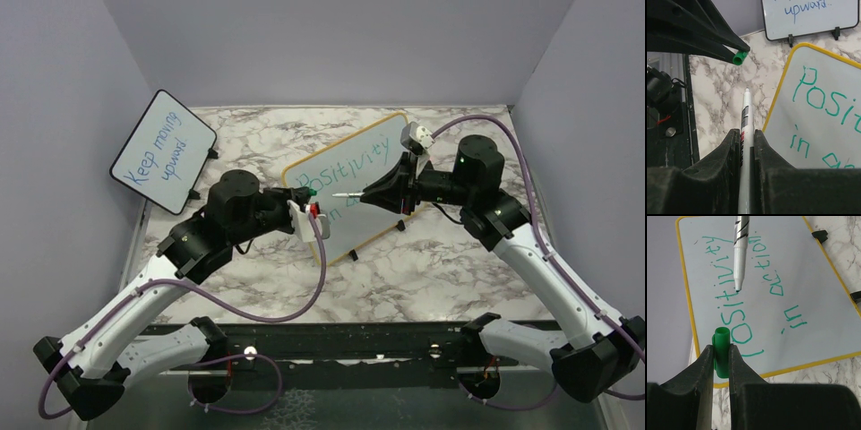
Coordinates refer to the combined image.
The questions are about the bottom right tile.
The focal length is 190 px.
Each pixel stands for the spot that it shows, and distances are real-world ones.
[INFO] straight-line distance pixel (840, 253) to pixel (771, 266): 153 millimetres.
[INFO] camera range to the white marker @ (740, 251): 133 millimetres.
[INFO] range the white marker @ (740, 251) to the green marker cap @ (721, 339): 62 millimetres.
